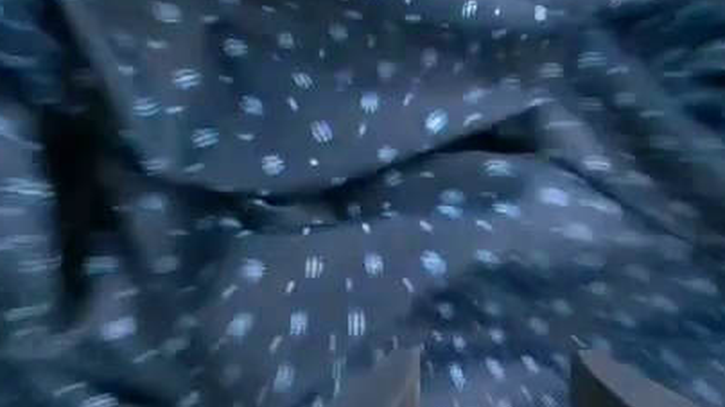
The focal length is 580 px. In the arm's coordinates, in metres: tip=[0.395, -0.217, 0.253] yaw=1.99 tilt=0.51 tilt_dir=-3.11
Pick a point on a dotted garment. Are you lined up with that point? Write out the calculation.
Dotted garment: at (401, 183)
Where the gripper would land: (421, 356)
Offset right in the picture ~ -0.006 m
Offset up in the picture ~ 0.057 m
Picture right, in the arm's axes = (cos(yaw), sin(yaw)) = (cos(1.99), sin(1.99)) = (-0.407, 0.913)
Picture up, in the arm's axes = (-sin(yaw), cos(yaw)) = (-0.913, -0.407)
Move = offset right * picture right + offset up * picture up = -0.006 * (-0.407, 0.913) + 0.057 * (-0.913, -0.407) = (-0.050, -0.029) m
Target = tip + move = (0.395, -0.217) + (-0.050, -0.029) = (0.345, -0.246) m
Length of the move = sqrt((-0.050)**2 + (-0.029)**2) = 0.058 m
Lined up (within 0.02 m)? 0.058 >= 0.02, so no
